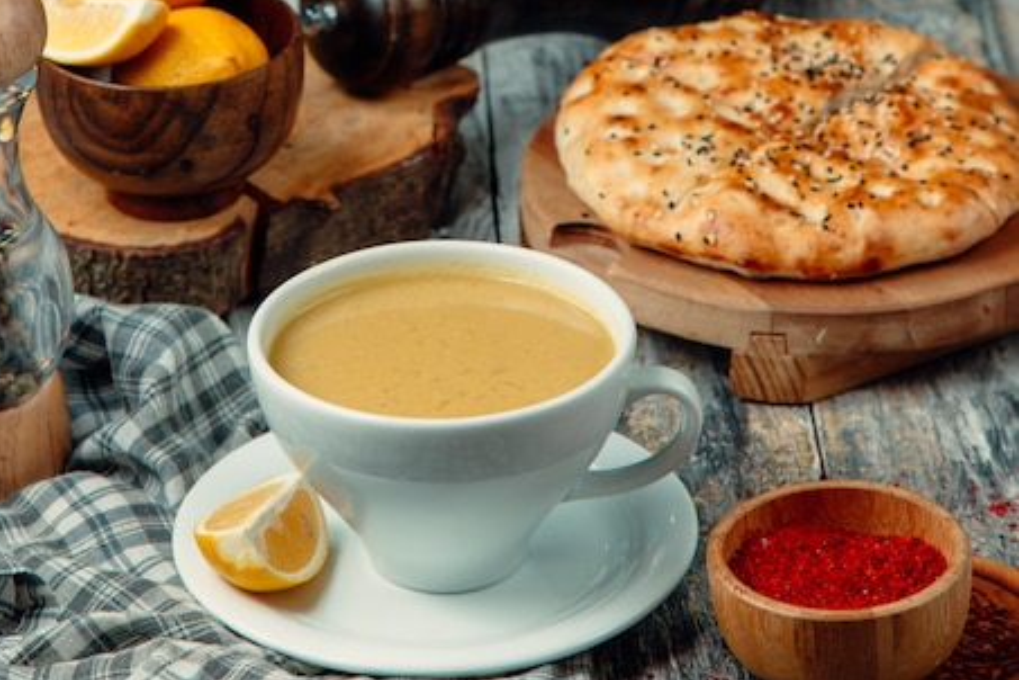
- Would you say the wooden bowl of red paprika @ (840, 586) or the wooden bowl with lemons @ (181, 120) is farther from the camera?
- the wooden bowl with lemons
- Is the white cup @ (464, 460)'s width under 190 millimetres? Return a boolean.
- true
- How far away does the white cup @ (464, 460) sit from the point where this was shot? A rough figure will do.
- 935 millimetres or so.
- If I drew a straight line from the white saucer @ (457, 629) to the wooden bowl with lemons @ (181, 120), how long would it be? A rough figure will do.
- Best guess: 286 millimetres.
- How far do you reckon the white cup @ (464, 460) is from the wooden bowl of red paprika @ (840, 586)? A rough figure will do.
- Around 123 millimetres.
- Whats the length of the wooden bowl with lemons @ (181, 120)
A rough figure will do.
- 95 millimetres or so.
